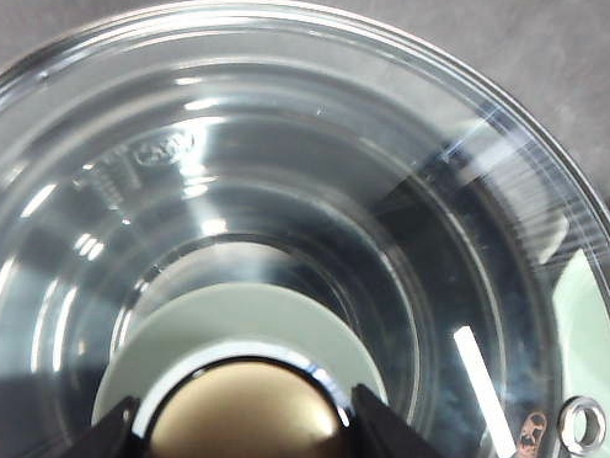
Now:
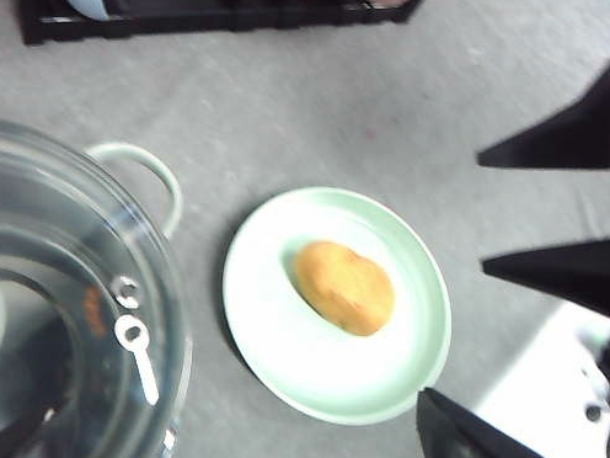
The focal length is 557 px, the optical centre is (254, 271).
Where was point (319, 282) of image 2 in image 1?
out of view
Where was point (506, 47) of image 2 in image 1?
out of view
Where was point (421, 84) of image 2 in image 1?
out of view
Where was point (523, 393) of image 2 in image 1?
out of view
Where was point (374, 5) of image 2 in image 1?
out of view
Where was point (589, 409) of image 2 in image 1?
out of view
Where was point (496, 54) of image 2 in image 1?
out of view
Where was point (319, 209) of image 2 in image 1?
out of view
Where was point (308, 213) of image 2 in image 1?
out of view
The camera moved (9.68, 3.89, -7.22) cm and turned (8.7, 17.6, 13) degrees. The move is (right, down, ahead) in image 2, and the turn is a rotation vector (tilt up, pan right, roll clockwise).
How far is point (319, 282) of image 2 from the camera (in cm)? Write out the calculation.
In image 1: out of view, so can't triangulate
Depth ≈ 44.4 cm
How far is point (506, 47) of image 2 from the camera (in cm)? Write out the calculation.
In image 1: out of view, so can't triangulate
Depth ≈ 66.5 cm
